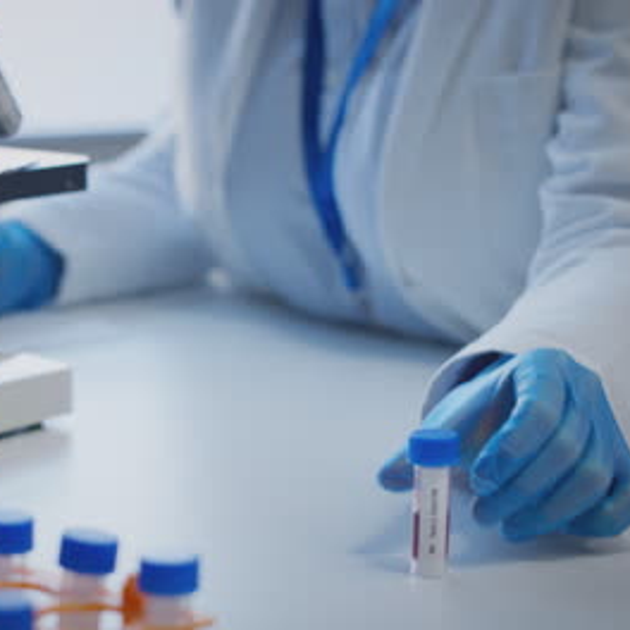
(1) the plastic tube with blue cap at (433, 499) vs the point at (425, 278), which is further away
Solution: I think the point at (425, 278).
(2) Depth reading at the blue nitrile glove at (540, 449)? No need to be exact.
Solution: The camera is 1.1 m from the blue nitrile glove at (540, 449).
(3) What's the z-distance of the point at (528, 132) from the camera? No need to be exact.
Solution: Estimated at 1.4 m.
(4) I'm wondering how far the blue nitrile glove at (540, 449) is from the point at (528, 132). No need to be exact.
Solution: I'd say 0.3 m.
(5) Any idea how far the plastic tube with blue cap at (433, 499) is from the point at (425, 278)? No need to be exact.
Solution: Somewhere around 0.4 m.
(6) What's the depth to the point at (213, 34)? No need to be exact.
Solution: Its depth is about 1.5 m.
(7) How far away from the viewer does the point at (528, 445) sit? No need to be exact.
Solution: About 1.1 m from the camera.
